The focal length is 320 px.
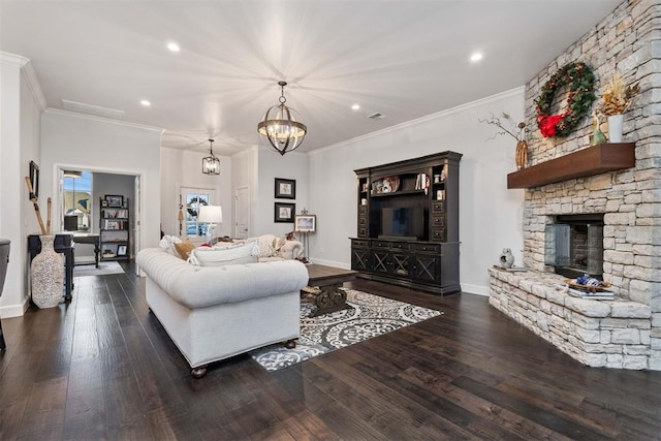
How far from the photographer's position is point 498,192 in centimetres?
470

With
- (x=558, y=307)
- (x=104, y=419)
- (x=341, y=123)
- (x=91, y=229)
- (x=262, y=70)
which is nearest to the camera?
(x=104, y=419)

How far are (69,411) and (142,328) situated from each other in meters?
1.49

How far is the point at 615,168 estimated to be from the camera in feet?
9.14

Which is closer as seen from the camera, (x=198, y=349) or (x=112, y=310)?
(x=198, y=349)

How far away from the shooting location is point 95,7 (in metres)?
2.76

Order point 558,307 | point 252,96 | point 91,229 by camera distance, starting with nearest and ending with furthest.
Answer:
point 558,307 < point 252,96 < point 91,229

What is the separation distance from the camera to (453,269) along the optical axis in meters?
5.04

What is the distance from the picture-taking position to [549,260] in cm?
387

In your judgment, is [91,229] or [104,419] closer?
[104,419]

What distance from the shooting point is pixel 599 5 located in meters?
2.79

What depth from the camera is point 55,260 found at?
4.08 m

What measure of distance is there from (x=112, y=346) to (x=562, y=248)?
16.1 ft

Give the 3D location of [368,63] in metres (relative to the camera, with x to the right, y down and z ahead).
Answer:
(0.44, -1.83, 3.69)

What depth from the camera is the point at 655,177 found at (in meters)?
2.55

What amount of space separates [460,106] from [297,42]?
3.02 meters

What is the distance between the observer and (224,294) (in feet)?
7.57

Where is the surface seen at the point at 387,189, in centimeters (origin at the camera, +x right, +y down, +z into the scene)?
(110, -59, 604)

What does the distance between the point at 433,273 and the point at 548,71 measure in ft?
9.91

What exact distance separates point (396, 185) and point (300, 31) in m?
3.45

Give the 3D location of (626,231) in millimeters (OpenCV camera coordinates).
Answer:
(2584, 99, 2758)

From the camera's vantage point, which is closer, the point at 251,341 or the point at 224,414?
the point at 224,414

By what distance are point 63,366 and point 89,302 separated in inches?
89.7
